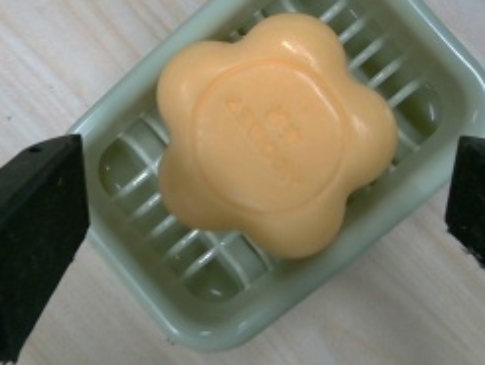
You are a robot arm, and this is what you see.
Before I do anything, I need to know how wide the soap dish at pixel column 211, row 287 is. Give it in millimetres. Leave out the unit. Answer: 86
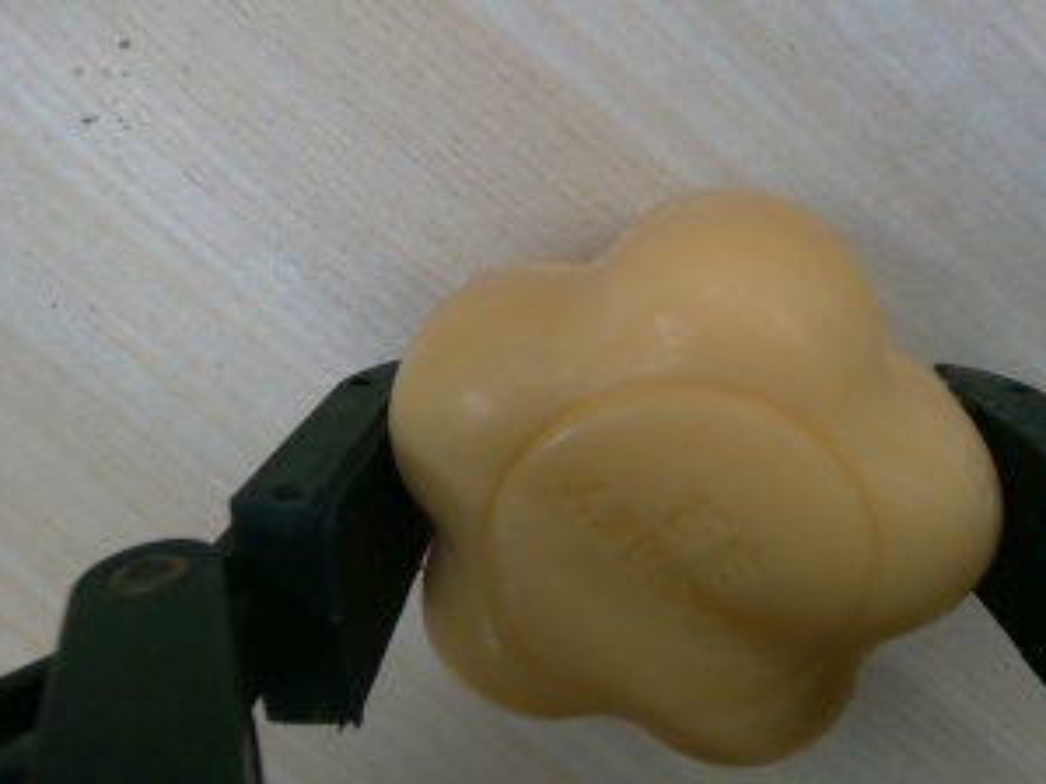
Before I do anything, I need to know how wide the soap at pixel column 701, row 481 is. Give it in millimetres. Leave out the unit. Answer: 52
